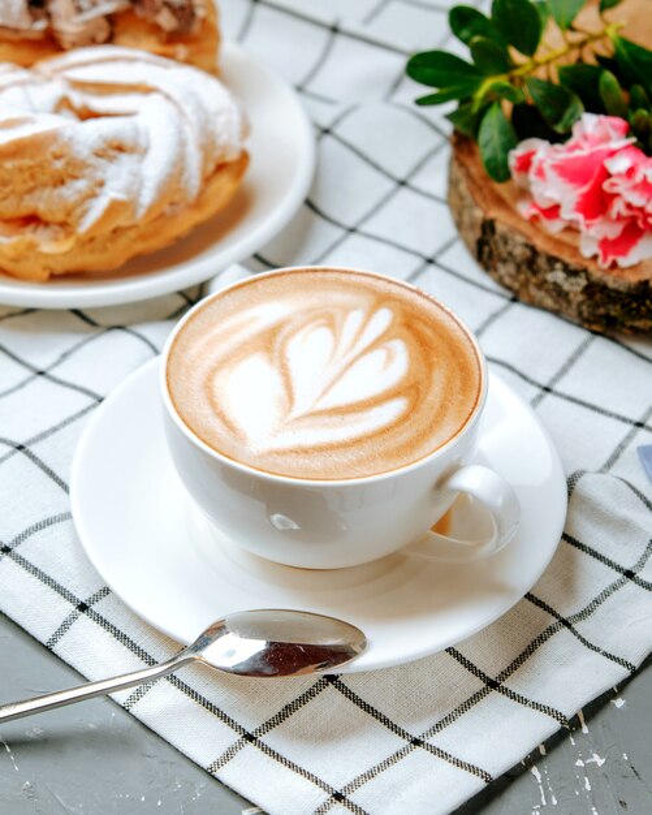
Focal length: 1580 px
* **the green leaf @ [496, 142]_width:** 15 millimeters
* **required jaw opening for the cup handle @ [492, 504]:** 28 millimeters
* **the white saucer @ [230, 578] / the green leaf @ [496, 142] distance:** 232 millimeters
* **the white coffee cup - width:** 103 millimeters
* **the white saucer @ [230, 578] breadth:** 154 millimeters
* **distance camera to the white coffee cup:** 467 millimeters
